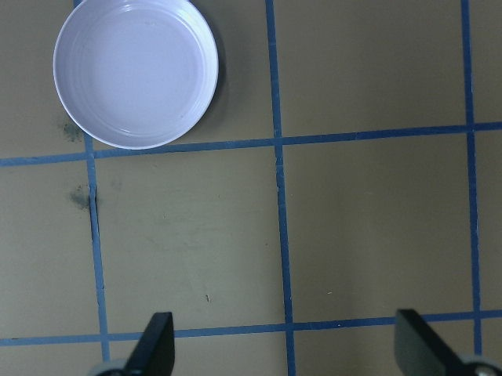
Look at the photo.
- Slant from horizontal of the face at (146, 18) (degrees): 9 degrees
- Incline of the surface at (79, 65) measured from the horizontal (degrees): 27 degrees
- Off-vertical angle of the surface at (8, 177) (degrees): 90 degrees
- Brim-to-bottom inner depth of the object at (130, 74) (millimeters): 23 mm
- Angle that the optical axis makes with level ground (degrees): 87 degrees
